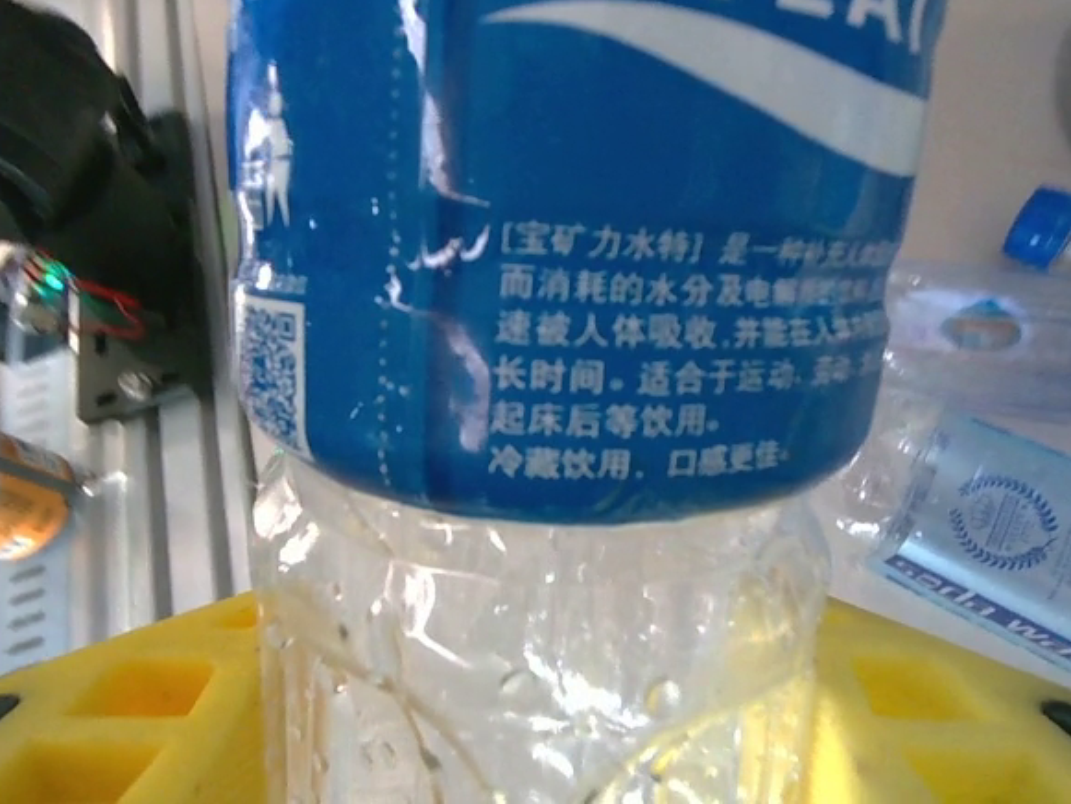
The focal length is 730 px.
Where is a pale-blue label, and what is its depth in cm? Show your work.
Position in the image: (1000, 537)
Edge pixels: (988, 625), (1064, 455)
Size in pixels = sqrt((1064 - 988)^2 + (625 - 455)^2) = 186 px
Physical size: about 5.9 cm
Depth = focal length * physical size / size in pixels = 730 * 5.9 / 186 = 23.2 cm
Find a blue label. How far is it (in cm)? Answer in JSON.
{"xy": [574, 176], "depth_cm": 5.4}
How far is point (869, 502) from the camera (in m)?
0.23
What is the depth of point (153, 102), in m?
0.46
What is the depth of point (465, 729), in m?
0.06
